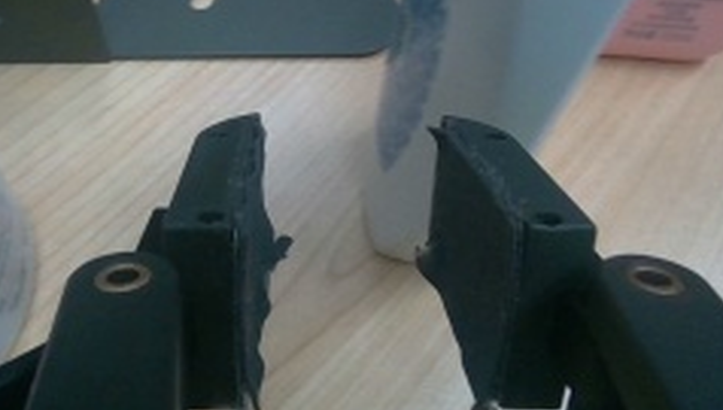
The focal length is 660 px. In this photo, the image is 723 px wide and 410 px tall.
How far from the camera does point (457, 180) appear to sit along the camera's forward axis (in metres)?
0.096

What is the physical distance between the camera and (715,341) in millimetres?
67

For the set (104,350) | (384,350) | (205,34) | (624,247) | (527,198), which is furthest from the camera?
(205,34)

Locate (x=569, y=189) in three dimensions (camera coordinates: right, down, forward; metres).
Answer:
(0.062, -0.005, 0.207)

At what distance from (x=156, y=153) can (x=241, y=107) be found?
0.031 metres

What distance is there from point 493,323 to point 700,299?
23mm

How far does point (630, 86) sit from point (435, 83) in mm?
145

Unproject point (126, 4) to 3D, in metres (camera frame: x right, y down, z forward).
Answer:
(-0.084, -0.071, 0.223)

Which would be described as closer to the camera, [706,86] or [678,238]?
[678,238]

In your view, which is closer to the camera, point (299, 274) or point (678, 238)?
point (299, 274)

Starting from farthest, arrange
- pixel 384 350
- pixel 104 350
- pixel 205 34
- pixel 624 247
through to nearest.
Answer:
pixel 205 34
pixel 624 247
pixel 384 350
pixel 104 350

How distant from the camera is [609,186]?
21.0 cm

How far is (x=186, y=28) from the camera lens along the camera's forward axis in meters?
0.220

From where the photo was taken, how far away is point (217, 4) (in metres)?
0.228

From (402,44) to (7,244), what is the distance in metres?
0.102

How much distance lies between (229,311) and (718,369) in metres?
0.050

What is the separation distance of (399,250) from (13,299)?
0.099 m

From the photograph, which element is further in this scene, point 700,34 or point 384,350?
point 700,34

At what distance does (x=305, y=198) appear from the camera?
195mm

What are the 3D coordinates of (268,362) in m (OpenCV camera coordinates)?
(-0.024, 0.040, 0.170)

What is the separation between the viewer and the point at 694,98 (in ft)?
0.763

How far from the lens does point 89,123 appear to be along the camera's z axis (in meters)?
0.198

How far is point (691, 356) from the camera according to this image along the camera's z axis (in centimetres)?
6.5
